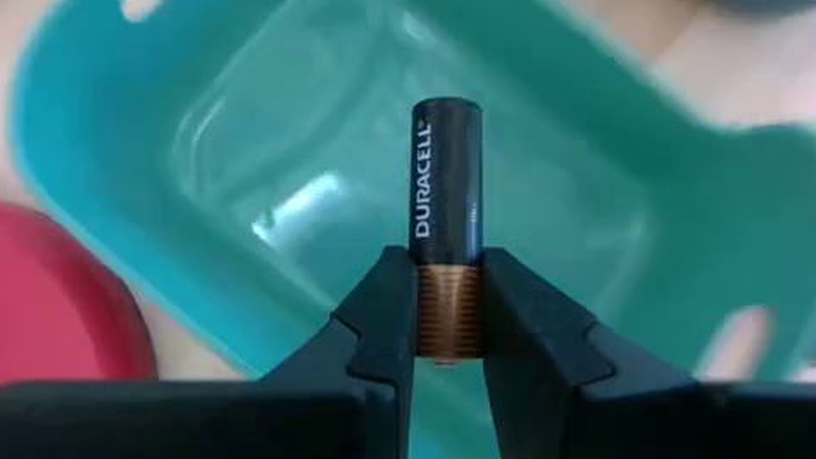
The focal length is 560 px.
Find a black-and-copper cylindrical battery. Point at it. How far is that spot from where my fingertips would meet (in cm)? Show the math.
Where the fingertips would meet: pixel (450, 277), depth ≈ 11.0 cm
Black-and-copper cylindrical battery: pixel (445, 199), depth ≈ 10.1 cm
Ahead = object depth − fingertip depth = 10.1 − 11.0 = -0.9 cm
Right of the fingertips ≈ -0.2 cm
Down from the fingertips ≈ -1.6 cm
Distance = √(ahead² + right² + down²) = √((-0.9)² + (-0.2)² + (-1.6)²) = 1.8 cm
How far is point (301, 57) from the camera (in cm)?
21.9
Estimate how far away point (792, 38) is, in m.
0.255
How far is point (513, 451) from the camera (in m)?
0.080
